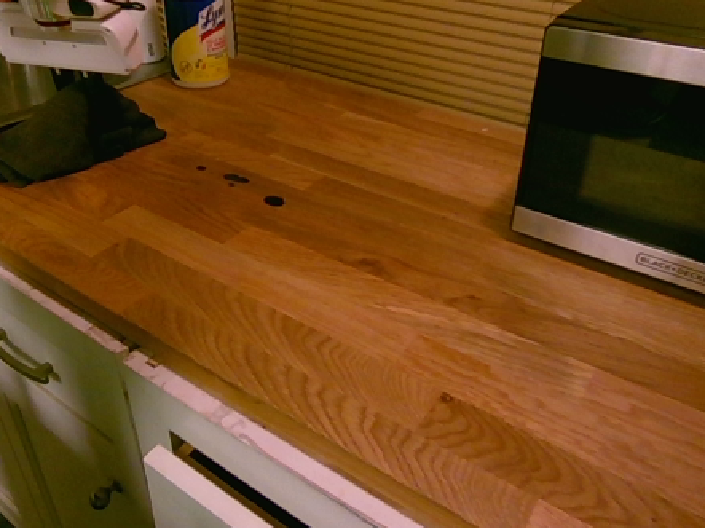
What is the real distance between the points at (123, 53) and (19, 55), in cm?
16.3
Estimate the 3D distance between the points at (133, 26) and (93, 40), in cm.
5.3
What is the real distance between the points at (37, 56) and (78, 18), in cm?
11.2
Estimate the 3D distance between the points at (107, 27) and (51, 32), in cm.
9.4
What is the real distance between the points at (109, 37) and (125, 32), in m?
0.021
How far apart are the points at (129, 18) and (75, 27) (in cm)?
6.7
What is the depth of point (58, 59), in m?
0.825
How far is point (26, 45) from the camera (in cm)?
82.7
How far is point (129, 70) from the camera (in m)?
0.805
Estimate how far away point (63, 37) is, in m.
0.806
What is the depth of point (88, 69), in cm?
82.2
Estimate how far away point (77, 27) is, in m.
0.785
